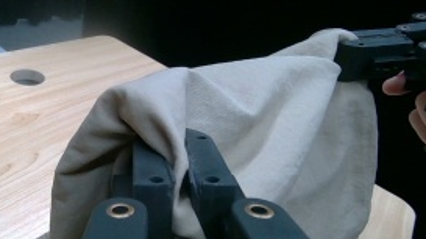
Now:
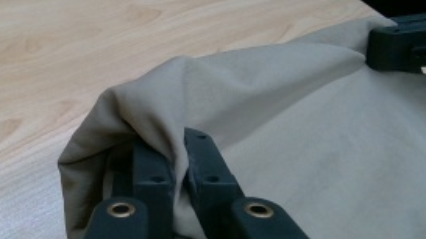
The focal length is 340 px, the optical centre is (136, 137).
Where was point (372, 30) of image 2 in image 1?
moved
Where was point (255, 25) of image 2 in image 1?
hidden
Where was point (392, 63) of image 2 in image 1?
moved
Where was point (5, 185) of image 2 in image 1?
out of view
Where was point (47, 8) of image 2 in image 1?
out of view
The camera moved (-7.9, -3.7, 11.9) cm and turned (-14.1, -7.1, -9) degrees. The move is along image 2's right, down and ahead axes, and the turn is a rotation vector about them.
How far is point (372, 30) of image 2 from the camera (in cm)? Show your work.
Same point in image 1: it moved, so can't triangulate
Estimated depth ≈ 19.3 cm
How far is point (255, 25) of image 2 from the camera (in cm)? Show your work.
Same point in image 1: hidden, so can't triangulate
Estimated depth ≈ 33.3 cm
